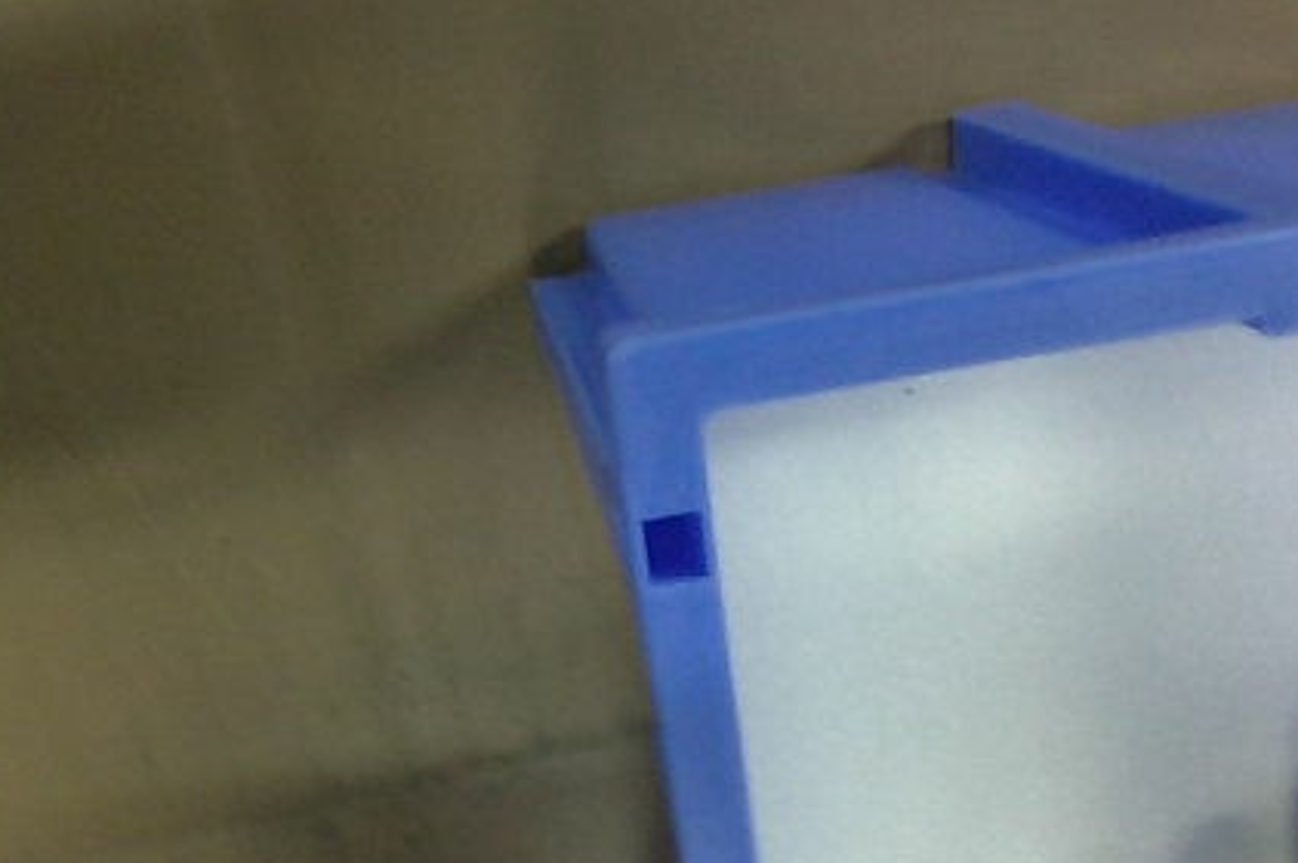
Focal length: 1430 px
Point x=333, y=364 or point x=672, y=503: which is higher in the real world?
Point x=672, y=503
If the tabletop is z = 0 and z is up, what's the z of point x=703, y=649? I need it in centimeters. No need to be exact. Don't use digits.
Twelve centimetres
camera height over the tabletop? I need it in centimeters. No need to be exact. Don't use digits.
Thirty-one centimetres
